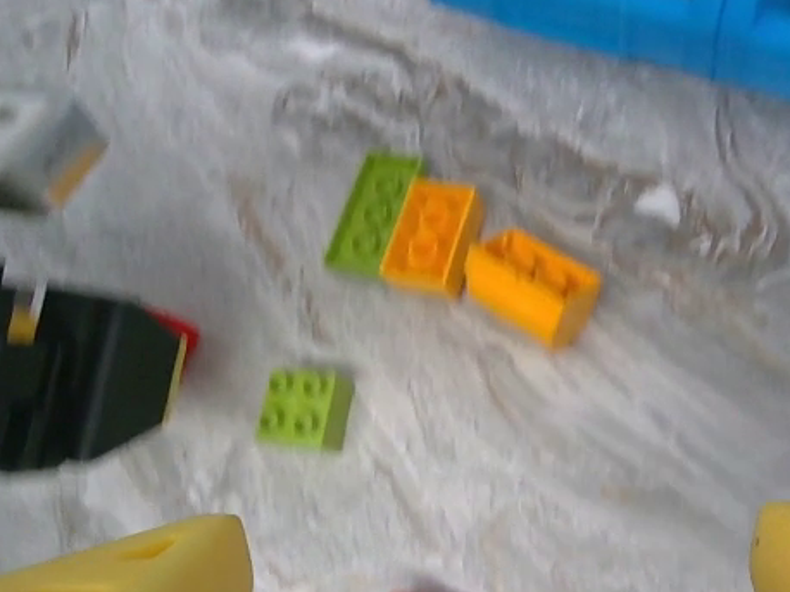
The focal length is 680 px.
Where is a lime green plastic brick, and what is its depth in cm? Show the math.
Pixel: (307, 404)
Opposite edges: (265, 399), (347, 415)
Span in pixels = sqrt((347 - 265)^2 + (415 - 399)^2) = 84 px
True span: about 3.5 cm
Depth = focal length * true span / span in pixels = 680 * 3.5 / 84 = 28.3 cm
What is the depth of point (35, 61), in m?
0.450
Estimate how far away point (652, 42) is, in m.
0.288
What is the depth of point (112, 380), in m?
0.231
